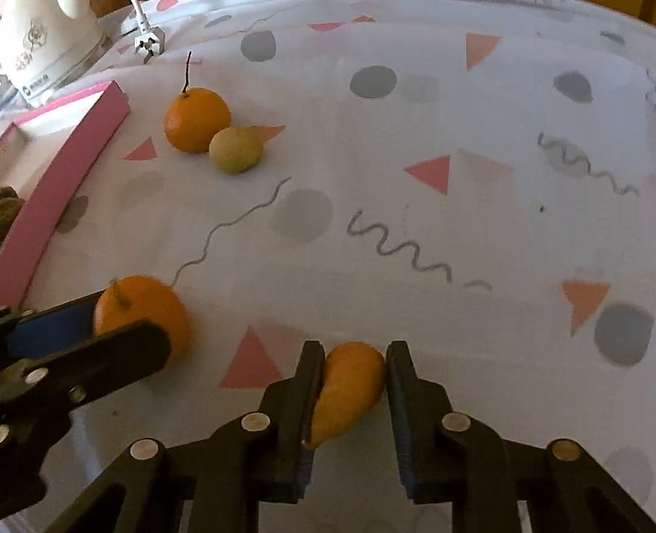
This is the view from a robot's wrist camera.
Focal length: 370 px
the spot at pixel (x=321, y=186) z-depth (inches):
6.9
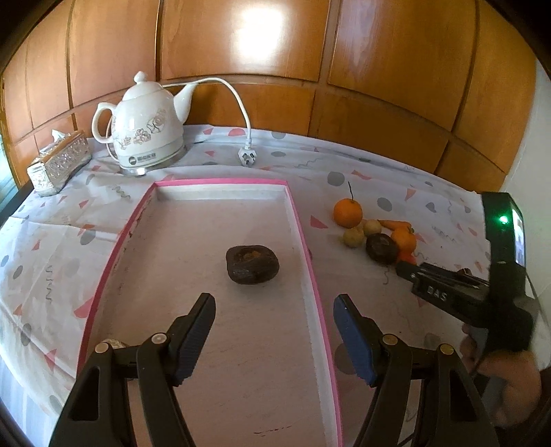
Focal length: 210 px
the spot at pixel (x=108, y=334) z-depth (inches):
5.1
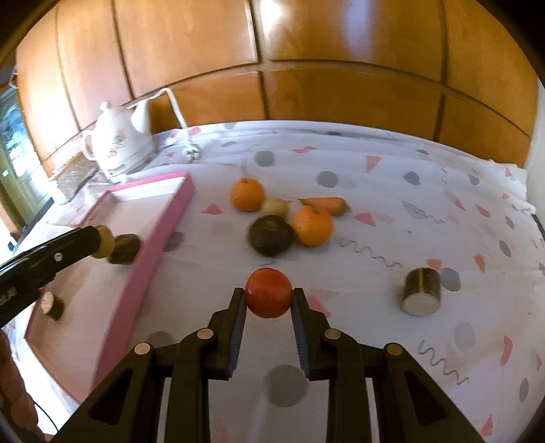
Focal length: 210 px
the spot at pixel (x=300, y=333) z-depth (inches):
3.5
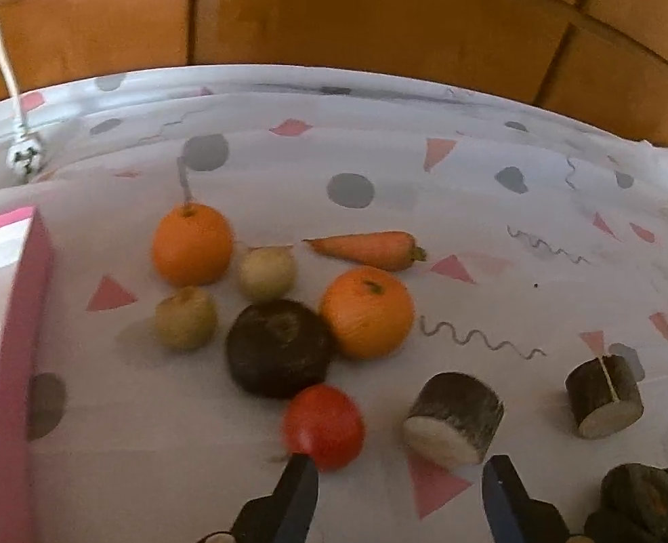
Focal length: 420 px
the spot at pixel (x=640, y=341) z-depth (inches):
8.3
